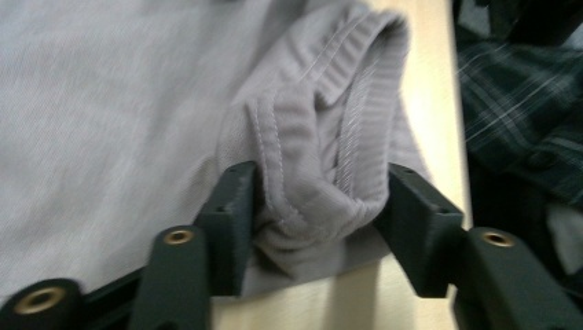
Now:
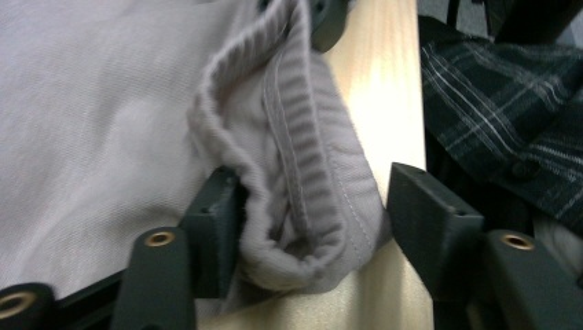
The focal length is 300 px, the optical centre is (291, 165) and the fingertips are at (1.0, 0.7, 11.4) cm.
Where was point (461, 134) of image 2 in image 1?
[479, 128]
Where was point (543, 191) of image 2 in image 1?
[559, 179]
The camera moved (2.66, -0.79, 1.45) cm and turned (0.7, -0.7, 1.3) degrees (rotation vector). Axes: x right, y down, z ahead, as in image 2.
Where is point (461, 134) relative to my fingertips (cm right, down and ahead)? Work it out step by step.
Same point in image 1: (479, 128)
Lens distortion: small
Corrected for the turn = (479, 128) rotated by (-0.7, 0.7, -1.3) degrees = (483, 127)
Disparity in x = 483 - 461 = 22 px
Pixels from centre = 483 - 291 = 192 px
Depth = (focal length * move right - pixels from centre * move ahead) / disparity = (300 * 2.66 - 192 * 1.45) / 22 = (798 - 278.4) / 22 = 519.6 / 22 = 23.6 cm
Right of the camera = (x - centre x) * depth / focal length = (461 - 291) * 23.6 / 300 = 13.4 cm
Down from the camera = (y - centre y) * depth / focal length = (134 - 165) * 23.6 / 300 = -2.4 cm
From the fingertips = (right, down, depth) - fingertips = (13.4, -2.4, 23.6) - (1.0, 0.7, 11.4) = (12.4, -3.1, 12.2) cm
Between the fingers? no
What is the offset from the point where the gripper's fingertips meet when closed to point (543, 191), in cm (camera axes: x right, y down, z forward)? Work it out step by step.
Same point in image 1: (559, 179)
Lens distortion: small
Corrected for the turn = (559, 179) rotated by (-0.7, 0.7, -1.3) degrees = (566, 177)
Disparity in x = 566 - 543 = 23 px
Pixels from centre = 566 - 291 = 275 px
Depth = (focal length * move right - pixels from centre * move ahead) / disparity = (300 * 2.66 - 275 * 1.45) / 23 = (798 - 398.75) / 23 = 399.25 / 23 = 17.4 cm
Right of the camera ~ 14.8 cm
Down from the camera ~ 1.6 cm
From the fingertips = (right, down, depth) - fingertips = (14.8, 1.6, 17.4) - (1.0, 0.7, 11.4) = (13.8, 0.9, 6.0) cm
Between the fingers? no
